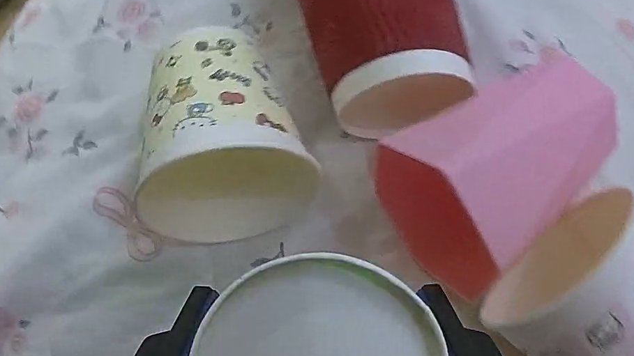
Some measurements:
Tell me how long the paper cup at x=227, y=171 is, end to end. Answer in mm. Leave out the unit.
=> 88
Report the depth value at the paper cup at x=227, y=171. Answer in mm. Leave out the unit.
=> 144
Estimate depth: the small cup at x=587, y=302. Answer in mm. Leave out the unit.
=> 100
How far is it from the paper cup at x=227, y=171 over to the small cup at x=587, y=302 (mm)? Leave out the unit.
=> 121
